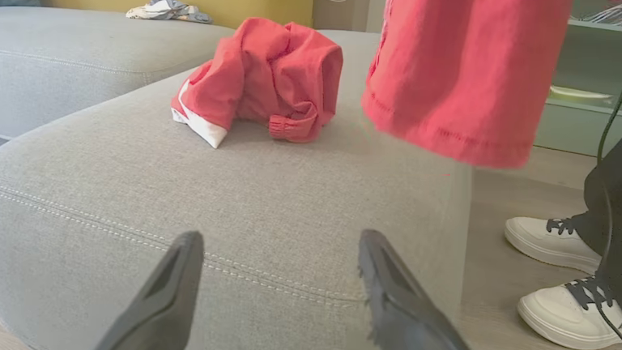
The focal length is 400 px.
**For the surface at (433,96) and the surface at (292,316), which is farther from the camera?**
The surface at (292,316)

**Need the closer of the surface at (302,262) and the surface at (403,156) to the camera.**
The surface at (302,262)

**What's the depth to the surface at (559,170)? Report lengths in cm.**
Around 134.7 cm

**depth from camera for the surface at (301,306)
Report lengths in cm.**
Around 29.9 cm

